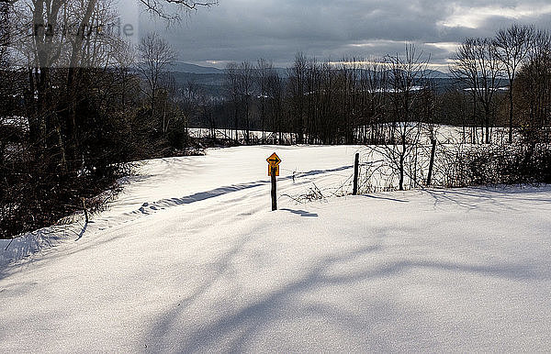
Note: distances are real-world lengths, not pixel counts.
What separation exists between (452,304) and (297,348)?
1465mm

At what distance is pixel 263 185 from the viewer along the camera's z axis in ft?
48.8

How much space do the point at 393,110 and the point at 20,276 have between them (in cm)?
888

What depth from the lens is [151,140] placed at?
86.5 ft

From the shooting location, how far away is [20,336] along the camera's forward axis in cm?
359

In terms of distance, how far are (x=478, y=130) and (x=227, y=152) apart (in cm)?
4464

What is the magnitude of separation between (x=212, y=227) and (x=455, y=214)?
3.96m

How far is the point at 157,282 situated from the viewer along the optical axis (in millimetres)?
4664

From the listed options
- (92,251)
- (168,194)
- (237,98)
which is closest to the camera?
(92,251)

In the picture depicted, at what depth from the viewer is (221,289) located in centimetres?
431

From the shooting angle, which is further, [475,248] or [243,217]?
[243,217]

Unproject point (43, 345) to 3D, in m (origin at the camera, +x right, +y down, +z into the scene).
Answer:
(-1.80, 1.31, 3.41)

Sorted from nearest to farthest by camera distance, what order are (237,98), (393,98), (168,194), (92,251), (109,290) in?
1. (109,290)
2. (92,251)
3. (393,98)
4. (168,194)
5. (237,98)

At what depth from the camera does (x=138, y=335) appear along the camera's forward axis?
11.5 feet

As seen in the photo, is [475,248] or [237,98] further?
[237,98]

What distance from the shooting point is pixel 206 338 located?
3.39 meters

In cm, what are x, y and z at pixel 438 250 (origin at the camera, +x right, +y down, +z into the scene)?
(192, 87, 519)

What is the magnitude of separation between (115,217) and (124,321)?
20.7 ft

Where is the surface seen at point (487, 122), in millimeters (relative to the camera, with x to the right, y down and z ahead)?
(17410, -4494, 36156)

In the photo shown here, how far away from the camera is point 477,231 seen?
6.01 meters

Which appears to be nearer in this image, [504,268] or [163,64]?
[504,268]

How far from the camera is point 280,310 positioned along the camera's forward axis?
3.77m

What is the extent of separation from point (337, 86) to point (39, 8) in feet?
144
